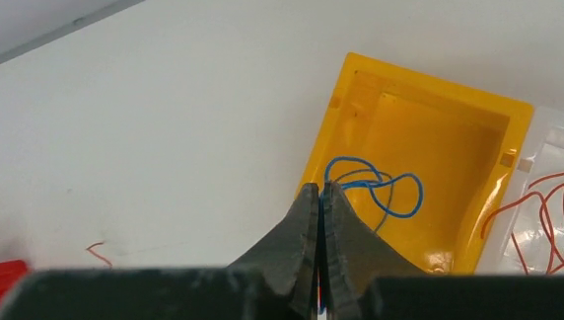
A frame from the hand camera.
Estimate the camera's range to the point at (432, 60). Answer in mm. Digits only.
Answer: 330
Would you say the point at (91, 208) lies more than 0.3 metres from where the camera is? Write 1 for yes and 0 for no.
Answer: 1
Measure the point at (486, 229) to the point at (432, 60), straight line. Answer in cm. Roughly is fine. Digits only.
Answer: 15
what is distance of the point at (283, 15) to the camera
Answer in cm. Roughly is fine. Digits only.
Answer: 39
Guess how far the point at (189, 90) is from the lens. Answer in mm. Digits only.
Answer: 432
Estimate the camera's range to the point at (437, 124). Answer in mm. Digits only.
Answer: 322
